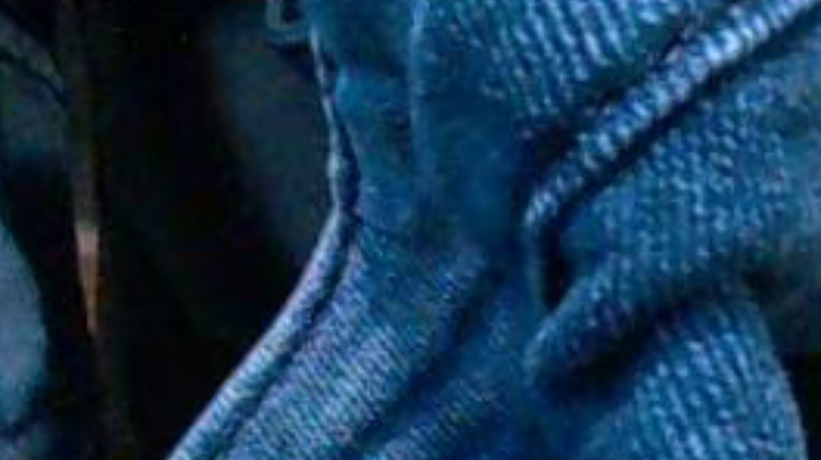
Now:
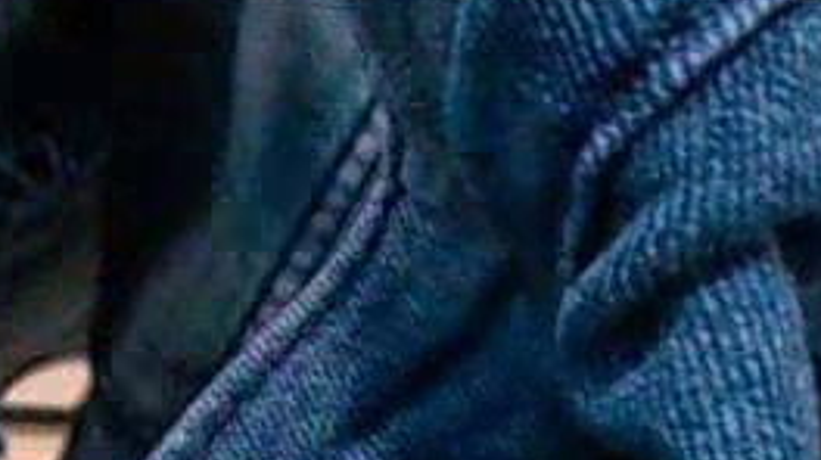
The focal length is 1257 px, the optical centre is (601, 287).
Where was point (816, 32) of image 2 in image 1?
moved
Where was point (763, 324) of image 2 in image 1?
moved
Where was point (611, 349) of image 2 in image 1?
on the gripper
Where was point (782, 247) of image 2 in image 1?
on the gripper
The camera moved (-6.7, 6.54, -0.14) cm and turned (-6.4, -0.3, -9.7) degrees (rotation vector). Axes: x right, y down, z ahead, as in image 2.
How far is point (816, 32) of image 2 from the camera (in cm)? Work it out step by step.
Match in image 1: it moved, so can't triangulate
Depth by eye ≈ 7.2 cm
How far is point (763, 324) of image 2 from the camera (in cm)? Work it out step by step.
Match in image 1: it moved, so can't triangulate
Depth by eye ≈ 6.7 cm
